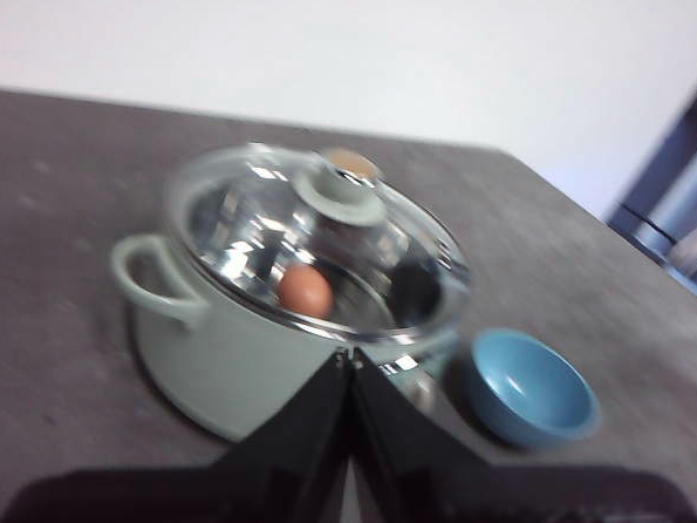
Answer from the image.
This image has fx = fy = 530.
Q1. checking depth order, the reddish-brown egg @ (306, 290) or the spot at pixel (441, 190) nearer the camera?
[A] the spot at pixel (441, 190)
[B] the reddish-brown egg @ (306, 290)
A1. [B] the reddish-brown egg @ (306, 290)

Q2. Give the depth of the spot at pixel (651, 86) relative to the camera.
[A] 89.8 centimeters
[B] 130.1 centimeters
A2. [B] 130.1 centimeters

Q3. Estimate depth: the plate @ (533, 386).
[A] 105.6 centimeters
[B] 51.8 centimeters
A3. [B] 51.8 centimeters

